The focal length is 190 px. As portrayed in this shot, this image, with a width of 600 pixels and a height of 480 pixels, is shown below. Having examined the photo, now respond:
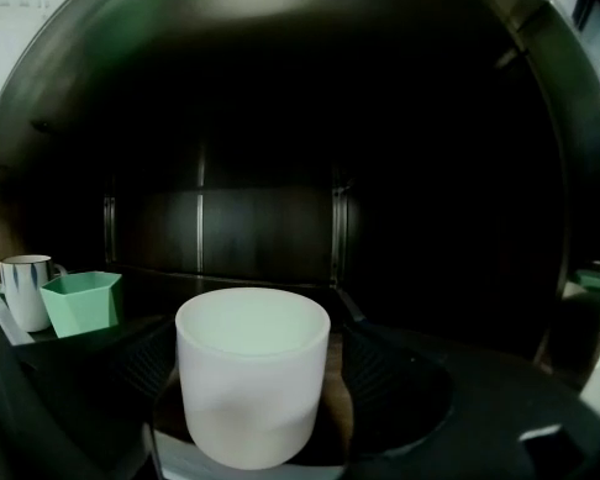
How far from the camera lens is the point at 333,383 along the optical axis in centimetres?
15.8

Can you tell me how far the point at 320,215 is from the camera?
0.460m

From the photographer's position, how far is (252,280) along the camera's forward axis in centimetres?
45.7

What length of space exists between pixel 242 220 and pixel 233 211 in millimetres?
32

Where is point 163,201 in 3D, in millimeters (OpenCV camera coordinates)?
(-386, -110, 435)

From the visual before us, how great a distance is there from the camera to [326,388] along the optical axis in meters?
0.153

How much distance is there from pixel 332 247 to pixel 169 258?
0.449 metres

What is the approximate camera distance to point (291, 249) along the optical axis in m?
0.461

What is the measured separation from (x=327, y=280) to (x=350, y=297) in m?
0.103

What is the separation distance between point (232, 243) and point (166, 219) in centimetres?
21.8

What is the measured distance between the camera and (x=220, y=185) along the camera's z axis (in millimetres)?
440

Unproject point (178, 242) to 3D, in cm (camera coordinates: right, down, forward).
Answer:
(-33.4, 1.0, 44.5)

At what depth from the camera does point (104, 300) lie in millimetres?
89

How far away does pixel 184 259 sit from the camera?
447mm

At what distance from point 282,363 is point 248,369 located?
16mm

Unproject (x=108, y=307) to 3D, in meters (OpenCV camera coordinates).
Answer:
(-0.142, 0.055, 0.091)

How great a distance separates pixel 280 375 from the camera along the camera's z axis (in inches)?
3.09

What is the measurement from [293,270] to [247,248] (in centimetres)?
12.8
